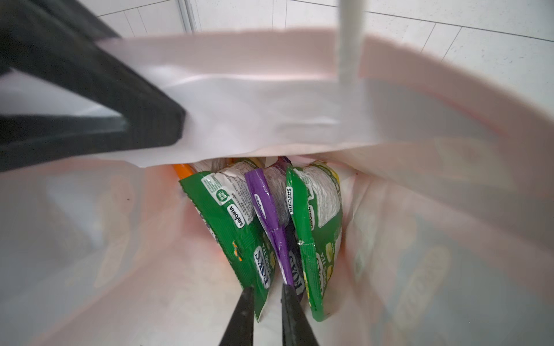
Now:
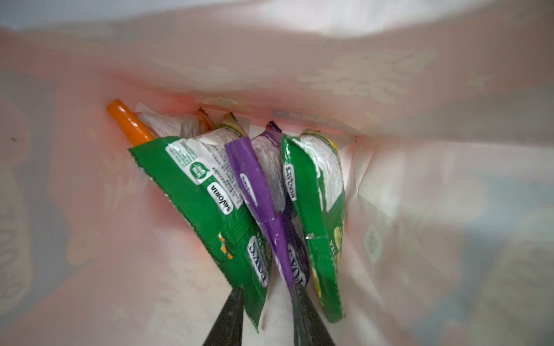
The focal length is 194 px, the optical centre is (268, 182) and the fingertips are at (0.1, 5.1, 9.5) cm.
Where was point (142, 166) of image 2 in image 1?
[186, 192]
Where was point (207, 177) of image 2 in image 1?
[227, 200]
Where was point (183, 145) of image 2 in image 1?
[213, 177]
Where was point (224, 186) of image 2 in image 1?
[239, 207]
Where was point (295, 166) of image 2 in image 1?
[294, 188]
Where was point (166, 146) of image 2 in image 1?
[201, 178]
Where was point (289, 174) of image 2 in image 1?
[289, 194]
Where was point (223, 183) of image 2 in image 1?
[238, 205]
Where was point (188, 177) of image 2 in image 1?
[214, 200]
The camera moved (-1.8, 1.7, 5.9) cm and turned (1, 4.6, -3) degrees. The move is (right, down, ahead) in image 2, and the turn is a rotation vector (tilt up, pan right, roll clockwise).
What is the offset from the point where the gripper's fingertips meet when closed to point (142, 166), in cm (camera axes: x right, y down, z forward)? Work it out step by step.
Match in image 1: (186, 192)
Lens distortion: small, but non-square pixels can throw off triangulation
Depth ≈ 9.6 cm
Right of the camera = (x - centre x) × depth / focal length = (142 - 268) × 9.6 / 194 = -6.2 cm
Down from the camera = (y - centre y) × depth / focal length = (166 - 182) × 9.6 / 194 = -0.8 cm
From the fingertips = (right, down, depth) - fingertips = (-6.2, -0.8, 9.6) - (0.1, 5.1, 9.5) = (-6.3, -5.9, 0.1) cm
Between the fingers? no
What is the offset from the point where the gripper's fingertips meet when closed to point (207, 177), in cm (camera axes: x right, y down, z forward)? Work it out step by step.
Match in image 1: (227, 200)
Lens distortion: small, but non-square pixels can throw off triangulation
Depth ≈ 11.1 cm
Right of the camera = (x - centre x) × depth / focal length = (207 - 268) × 11.1 / 194 = -3.5 cm
Down from the camera = (y - centre y) × depth / focal length = (177 - 182) × 11.1 / 194 = -0.3 cm
From the fingertips = (right, down, depth) - fingertips = (-3.5, -0.3, 11.1) - (0.1, 5.1, 9.5) = (-3.6, -5.4, 1.6) cm
Between the fingers? no
